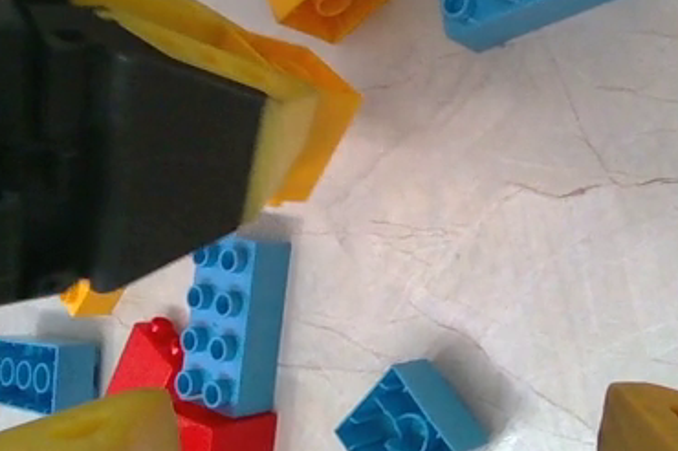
Operator: In 3D, how far are the fingertips from the upside-down blue lego located at [411, 437] in m? Round it.
Robot: 0.14
